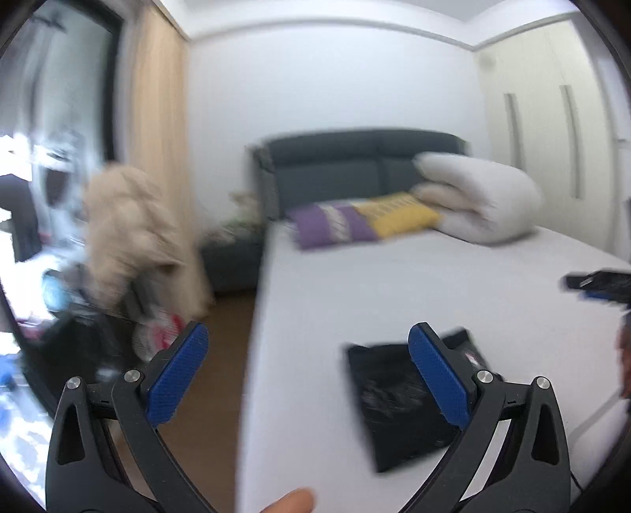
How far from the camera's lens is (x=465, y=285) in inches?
27.73

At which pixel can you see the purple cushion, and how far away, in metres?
(331, 225), 1.304 metres

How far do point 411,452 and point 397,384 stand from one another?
0.416 feet

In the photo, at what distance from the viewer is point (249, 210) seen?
203.4 centimetres

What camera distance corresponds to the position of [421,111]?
1.929m

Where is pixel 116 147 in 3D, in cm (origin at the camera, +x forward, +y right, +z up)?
(108.2, -121.5, 72.2)

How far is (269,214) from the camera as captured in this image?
2.003 metres

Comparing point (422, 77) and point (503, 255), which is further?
point (422, 77)

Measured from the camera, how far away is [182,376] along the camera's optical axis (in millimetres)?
87

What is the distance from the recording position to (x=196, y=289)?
5.821 ft

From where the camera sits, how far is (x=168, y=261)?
3.769 ft

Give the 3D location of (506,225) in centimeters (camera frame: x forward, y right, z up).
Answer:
(90.6, 98.0, 17.4)

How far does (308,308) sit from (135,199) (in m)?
1.011

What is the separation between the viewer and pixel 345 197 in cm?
201.4

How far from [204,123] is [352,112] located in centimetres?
132.5

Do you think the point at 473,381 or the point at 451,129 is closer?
the point at 473,381

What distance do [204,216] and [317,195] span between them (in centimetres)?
101.9

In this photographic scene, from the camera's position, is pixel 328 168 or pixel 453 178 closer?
pixel 453 178

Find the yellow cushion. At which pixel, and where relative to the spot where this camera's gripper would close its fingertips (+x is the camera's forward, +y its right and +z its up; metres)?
(402, 213), offset (1.230, 0.561, 0.318)
